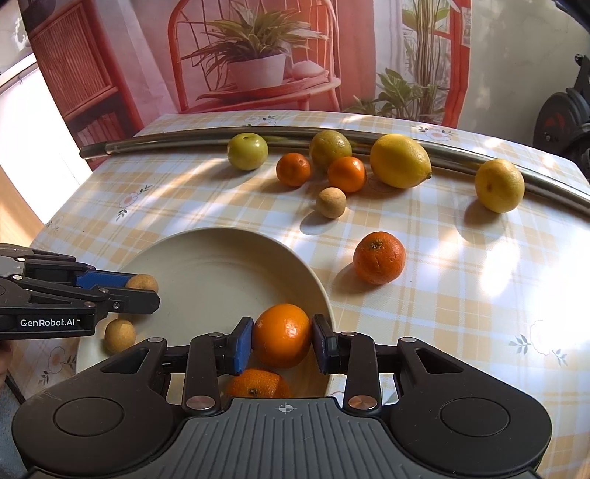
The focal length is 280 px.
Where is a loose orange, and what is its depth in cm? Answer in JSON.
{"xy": [379, 258], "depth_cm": 17.9}
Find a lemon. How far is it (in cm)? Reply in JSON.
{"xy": [399, 160], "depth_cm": 22.7}
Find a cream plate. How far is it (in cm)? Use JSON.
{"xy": [206, 258], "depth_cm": 22.6}
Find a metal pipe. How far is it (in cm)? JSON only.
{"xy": [184, 142], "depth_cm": 37.4}
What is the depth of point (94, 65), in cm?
40.6
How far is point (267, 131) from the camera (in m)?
0.322
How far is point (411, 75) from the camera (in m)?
0.619
